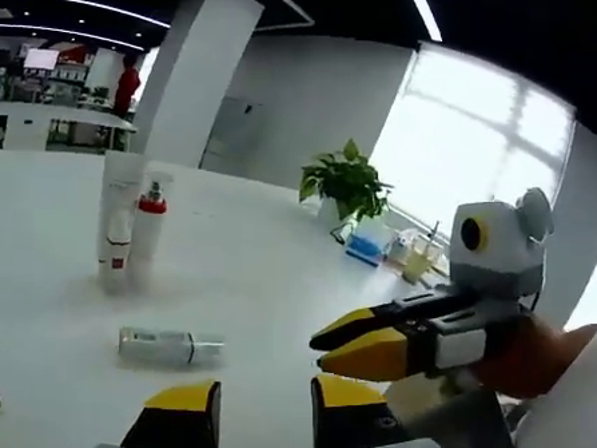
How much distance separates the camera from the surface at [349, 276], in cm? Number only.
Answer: 77.0
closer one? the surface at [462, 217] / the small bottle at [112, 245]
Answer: surface at [462, 217]
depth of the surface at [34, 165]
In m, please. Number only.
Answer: 0.550
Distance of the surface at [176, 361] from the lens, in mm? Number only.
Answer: 266
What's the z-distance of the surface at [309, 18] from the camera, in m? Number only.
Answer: 2.706
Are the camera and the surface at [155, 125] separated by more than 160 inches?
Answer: no
